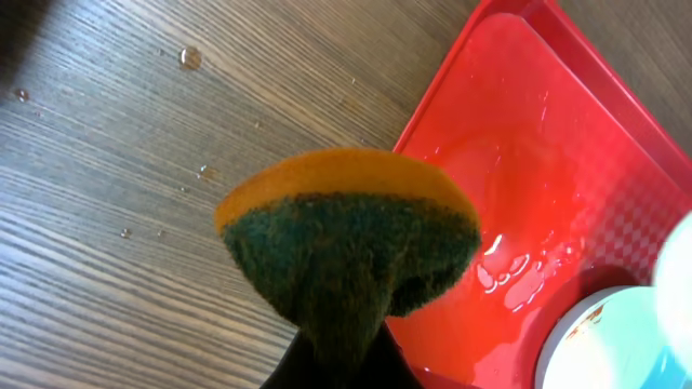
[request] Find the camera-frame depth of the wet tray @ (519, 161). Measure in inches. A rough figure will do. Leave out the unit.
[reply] 11
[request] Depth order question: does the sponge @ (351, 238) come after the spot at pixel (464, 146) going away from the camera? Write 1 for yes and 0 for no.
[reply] 0
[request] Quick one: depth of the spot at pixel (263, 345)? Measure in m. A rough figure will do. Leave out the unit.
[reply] 0.25
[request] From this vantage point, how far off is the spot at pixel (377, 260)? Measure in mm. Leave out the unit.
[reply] 70
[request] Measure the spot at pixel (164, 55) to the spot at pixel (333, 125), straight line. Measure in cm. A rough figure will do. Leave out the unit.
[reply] 10
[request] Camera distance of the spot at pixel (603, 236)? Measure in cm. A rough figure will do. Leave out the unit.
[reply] 33
